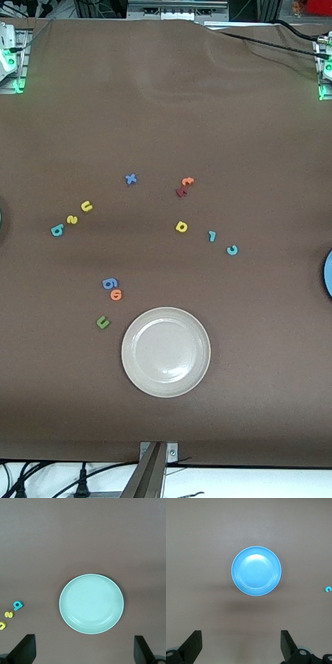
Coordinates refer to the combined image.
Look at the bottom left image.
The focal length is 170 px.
Judging by the image, how wide do you think the green plate at (x=91, y=603) is in millimeters?
=> ~199mm
